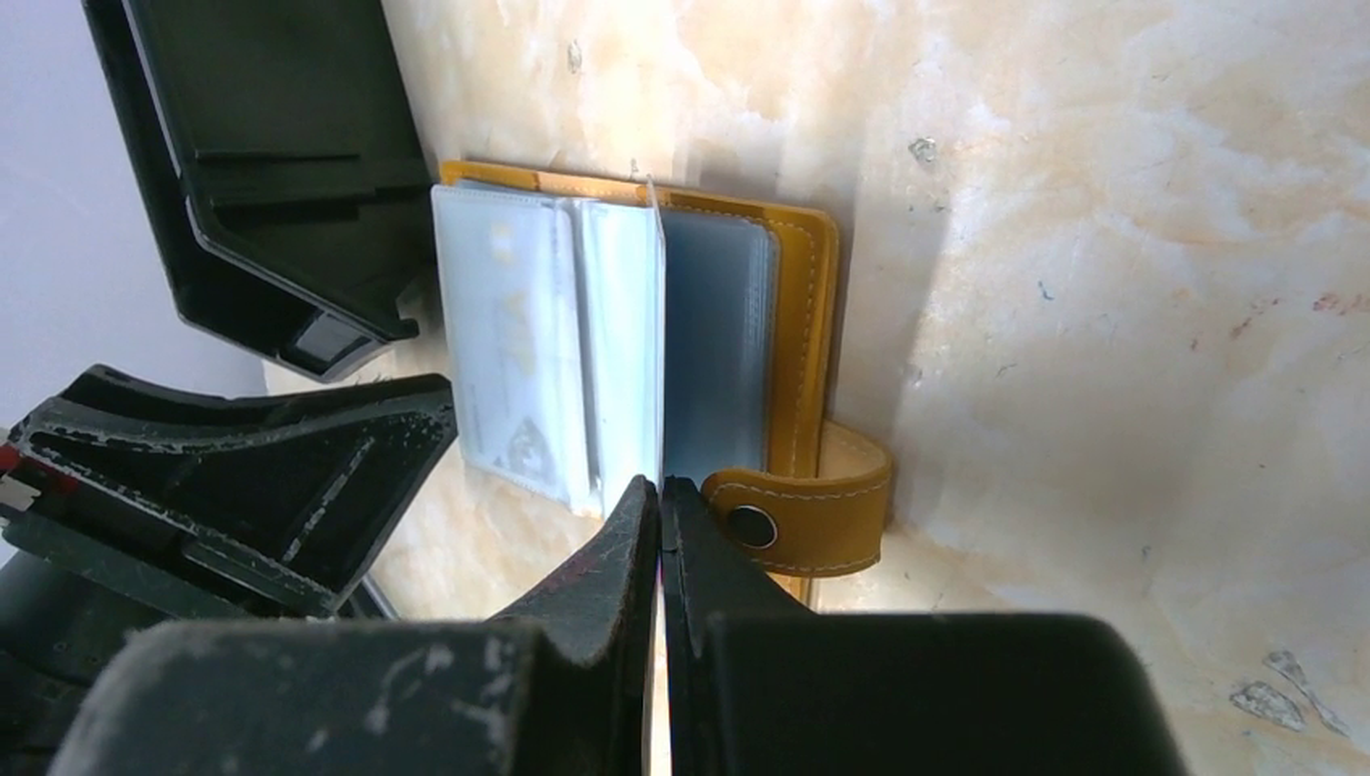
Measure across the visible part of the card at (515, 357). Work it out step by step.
True span: about 8.8 cm
Endpoints: (501, 192), (526, 487)
Span in pixels = sqrt((526 - 501)^2 + (487 - 192)^2) = 296 px
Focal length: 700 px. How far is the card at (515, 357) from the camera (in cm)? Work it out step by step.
Distance from the camera = focal length * true span / span in pixels = 700 * 8.8 / 296 = 20.8 cm
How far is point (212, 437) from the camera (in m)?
0.208
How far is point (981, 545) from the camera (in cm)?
12.5
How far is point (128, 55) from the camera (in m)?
0.288
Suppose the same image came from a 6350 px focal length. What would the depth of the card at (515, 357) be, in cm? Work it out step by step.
Distance from the camera = focal length * true span / span in pixels = 6350 * 8.8 / 296 = 188.8 cm
